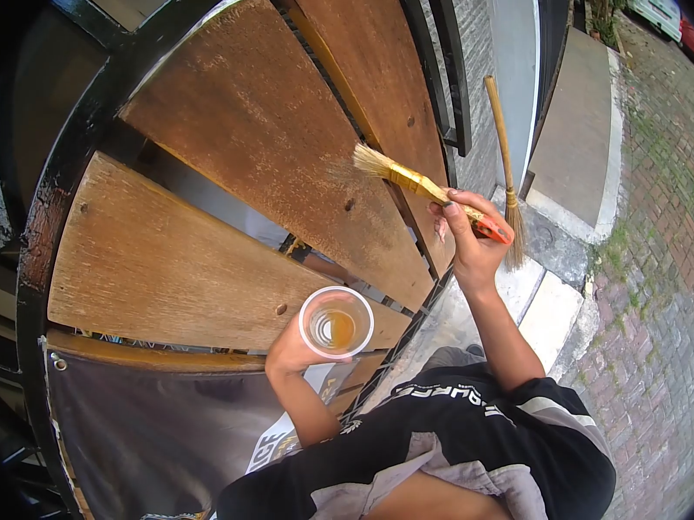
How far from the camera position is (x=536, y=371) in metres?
0.294

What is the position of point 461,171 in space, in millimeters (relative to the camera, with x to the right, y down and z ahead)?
(378, -297, 795)

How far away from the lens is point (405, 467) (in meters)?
0.162

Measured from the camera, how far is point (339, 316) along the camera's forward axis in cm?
40.5

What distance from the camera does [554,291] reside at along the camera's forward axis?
1.180m

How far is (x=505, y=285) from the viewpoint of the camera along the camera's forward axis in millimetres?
1263

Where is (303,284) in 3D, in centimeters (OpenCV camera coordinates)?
(-5.9, 3.3, 35.9)

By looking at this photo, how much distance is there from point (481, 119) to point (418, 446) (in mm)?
991

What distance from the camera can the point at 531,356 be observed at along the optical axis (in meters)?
0.302

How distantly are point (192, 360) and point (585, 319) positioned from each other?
1.806m

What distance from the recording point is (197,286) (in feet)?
0.743

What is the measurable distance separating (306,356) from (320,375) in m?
0.291

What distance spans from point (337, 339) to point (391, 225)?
222 mm

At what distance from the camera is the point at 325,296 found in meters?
0.350

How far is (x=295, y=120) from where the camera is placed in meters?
0.221

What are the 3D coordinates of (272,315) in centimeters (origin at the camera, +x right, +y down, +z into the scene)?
(-10.0, 7.3, 33.9)
